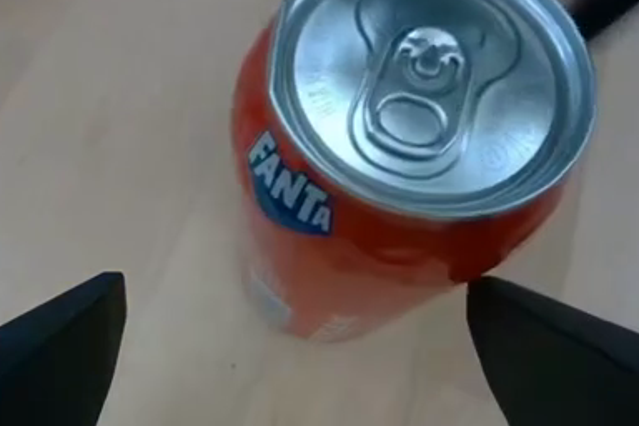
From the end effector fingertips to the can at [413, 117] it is 0.04 meters.
